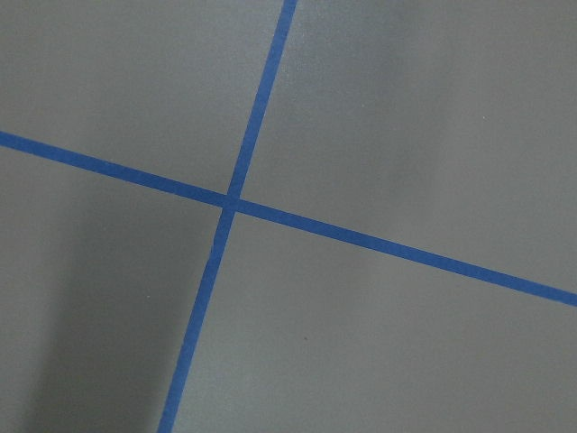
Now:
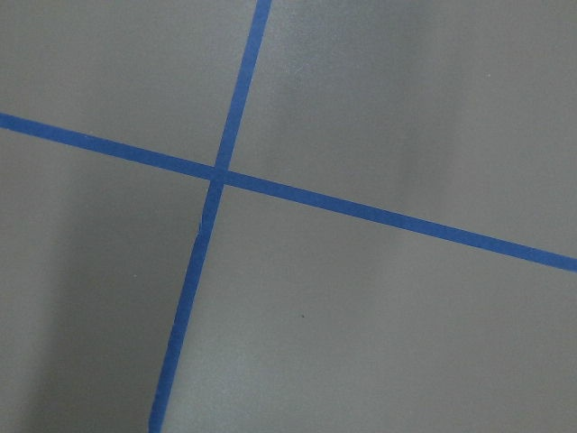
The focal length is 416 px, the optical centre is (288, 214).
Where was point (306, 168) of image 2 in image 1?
[311, 198]
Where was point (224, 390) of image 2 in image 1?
[229, 407]
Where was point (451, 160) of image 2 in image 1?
[444, 194]
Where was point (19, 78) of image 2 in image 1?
[45, 106]
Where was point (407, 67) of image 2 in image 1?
[406, 108]
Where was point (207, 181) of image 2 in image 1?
[220, 208]
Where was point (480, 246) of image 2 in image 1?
[469, 275]
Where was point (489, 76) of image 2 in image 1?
[480, 119]
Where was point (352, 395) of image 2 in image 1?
[349, 413]
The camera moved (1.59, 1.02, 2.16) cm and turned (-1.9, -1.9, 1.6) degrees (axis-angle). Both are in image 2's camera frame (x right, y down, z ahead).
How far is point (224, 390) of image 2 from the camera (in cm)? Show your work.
In image 1: (229, 407)
Lens distortion: small
Corrected for the turn = (229, 407) rotated by (1.9, 1.9, -1.6) degrees = (249, 391)
Shift in x = 249 - 224 = 25 px
Pixels from centre = 249 - 288 = -39 px
Depth = (focal length * move right - pixels from centre * move ahead) / shift = (416 * 1.59 - (-39) * 2.16) / 25 = (661.44 - (-84.24)) / 25 = 745.68 / 25 = 29.8 cm
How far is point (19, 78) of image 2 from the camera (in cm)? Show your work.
In image 1: (45, 106)
Lens distortion: small
Corrected for the turn = (45, 106) rotated by (1.9, 1.9, -1.6) degrees = (58, 100)
Shift in x = 58 - 19 = 39 px
Pixels from centre = 58 - 288 = -230 px
Depth = (focal length * move right - pixels from centre * move ahead) / shift = (416 * 1.59 - (-230) * 2.16) / 39 = (661.44 - (-496.8)) / 39 = 1158.24 / 39 = 29.7 cm
